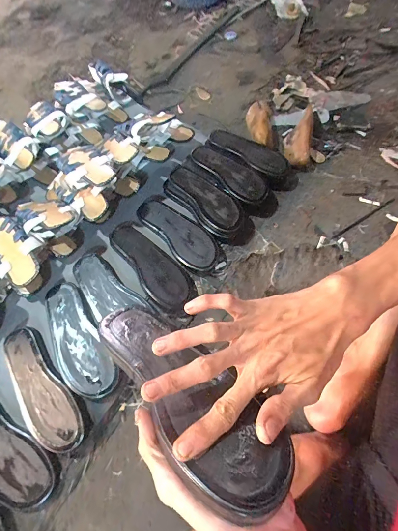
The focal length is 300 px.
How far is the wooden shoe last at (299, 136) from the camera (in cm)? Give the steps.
Edge pixels: (308, 104), (302, 167)
True size ≈ 18.6 cm
Size in the image = sqrt((308 - 302)^2 + (167 - 104)^2) = 63 px
Depth = focal length * true size / size in the image = 300 * 18.6 / 63 = 88.6 cm
